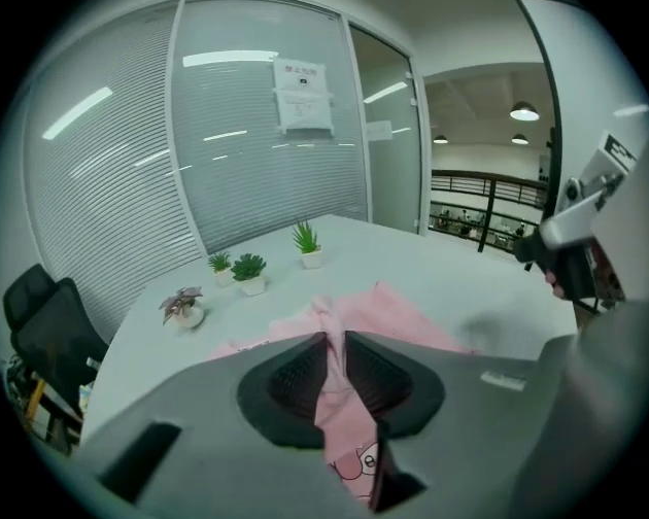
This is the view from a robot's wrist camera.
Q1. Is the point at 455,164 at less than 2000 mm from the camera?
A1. No

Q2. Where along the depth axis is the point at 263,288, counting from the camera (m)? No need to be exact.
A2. 0.32 m

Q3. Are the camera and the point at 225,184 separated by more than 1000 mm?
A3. No

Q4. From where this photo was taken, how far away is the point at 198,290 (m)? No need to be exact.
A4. 0.25 m

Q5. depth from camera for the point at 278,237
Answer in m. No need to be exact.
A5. 0.65 m

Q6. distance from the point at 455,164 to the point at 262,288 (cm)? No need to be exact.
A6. 568 cm

